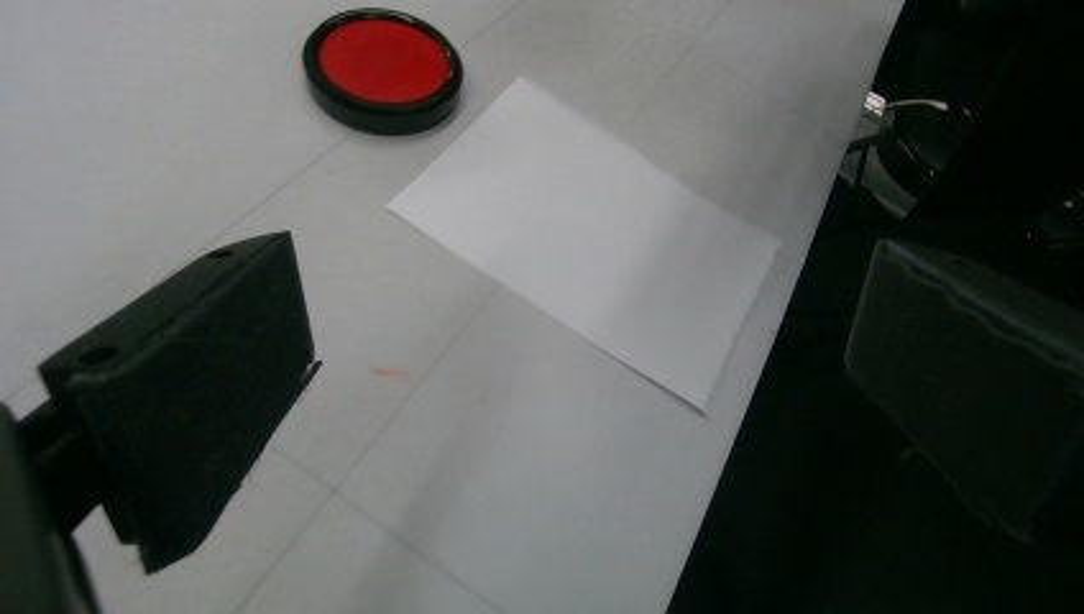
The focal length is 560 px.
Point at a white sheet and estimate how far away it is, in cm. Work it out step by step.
Location: (548, 203)
Edge pixels: (454, 143), (738, 326)
Size in the image = √((738 − 454)² + (326 − 143)²) = 338 px
Physical size ≈ 14.8 cm
Distance = focal length × physical size ÷ size in the image = 560 × 14.8 ÷ 338 = 24.5 cm
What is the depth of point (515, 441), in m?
0.19
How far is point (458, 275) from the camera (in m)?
0.22
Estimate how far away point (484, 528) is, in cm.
17.5
